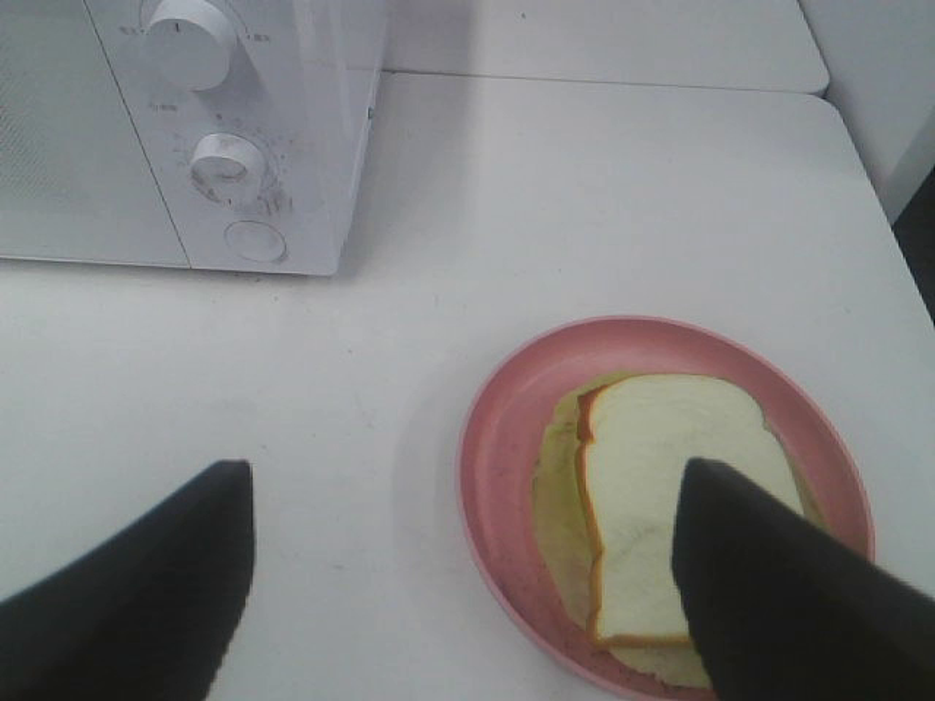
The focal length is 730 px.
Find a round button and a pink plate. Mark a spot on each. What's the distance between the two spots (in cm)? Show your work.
Round button: at (254, 241), depth ≈ 43.8 cm
Pink plate: at (512, 412), depth ≈ 41.3 cm
Difference in the image plane ≈ 18.2 cm
Depth difference = 43.8 - 41.3 = 2.5 cm
Straight-line distance = sqrt(difference in the image plane^2 + depth difference^2) = sqrt(18.2^2 + 2.5^2) = 18.4 cm
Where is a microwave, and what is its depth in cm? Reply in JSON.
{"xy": [180, 132], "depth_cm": 37.5}
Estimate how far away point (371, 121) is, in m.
0.56
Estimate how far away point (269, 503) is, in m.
0.39
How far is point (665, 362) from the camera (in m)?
0.43
